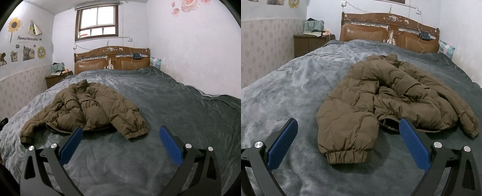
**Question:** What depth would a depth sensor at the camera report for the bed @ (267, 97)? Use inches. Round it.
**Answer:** 14 inches, roughly.

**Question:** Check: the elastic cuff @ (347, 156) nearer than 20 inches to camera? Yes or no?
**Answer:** yes

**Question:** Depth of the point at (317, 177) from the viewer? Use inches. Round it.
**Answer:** 8 inches or so.

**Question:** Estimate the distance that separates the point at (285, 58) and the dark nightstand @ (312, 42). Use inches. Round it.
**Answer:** Roughly 20 inches.

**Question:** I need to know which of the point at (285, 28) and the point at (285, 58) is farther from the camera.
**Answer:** I think the point at (285, 58).

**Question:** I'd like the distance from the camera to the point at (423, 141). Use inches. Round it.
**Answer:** About 3 inches from the camera.

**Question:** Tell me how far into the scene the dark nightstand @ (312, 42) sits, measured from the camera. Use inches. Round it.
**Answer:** 68 inches.

